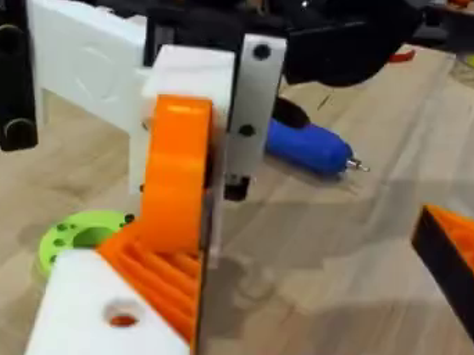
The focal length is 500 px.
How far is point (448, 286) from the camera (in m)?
0.17
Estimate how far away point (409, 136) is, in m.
0.61
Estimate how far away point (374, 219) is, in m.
0.47
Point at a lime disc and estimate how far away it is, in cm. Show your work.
Location: (72, 233)
Endpoints: (37, 259), (114, 211)
Apparent size = √((114 - 37)² + (259 - 211)²) = 91 px
Actual size ≈ 7.7 cm
Depth = focal length · actual size / apparent size = 500 · 7.7 / 91 = 42.3 cm
